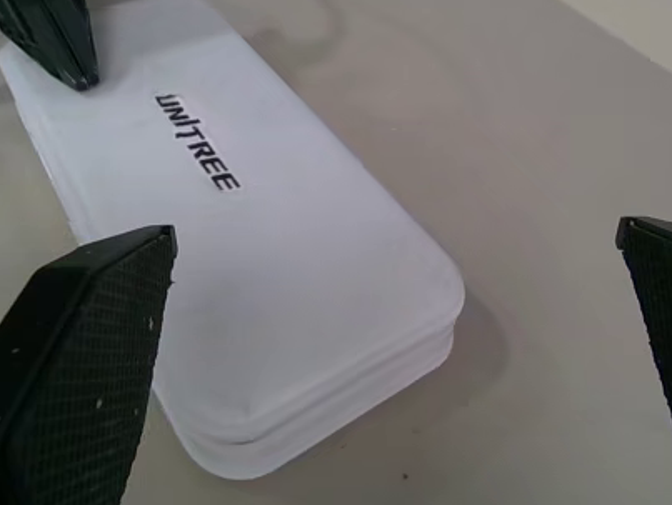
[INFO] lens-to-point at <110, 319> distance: 3.1 inches.
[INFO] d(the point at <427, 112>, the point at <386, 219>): 3.4 inches.
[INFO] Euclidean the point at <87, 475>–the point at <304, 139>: 6.5 inches.
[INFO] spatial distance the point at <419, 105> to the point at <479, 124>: 1.0 inches.
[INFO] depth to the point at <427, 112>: 10.7 inches.
